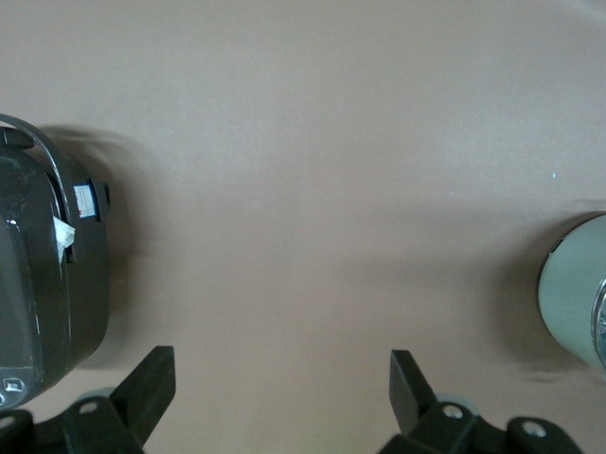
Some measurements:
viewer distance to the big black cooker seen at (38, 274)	45 cm
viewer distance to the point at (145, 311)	63 cm
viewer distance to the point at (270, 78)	57 cm
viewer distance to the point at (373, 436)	65 cm
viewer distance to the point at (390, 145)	58 cm
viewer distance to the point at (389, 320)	62 cm
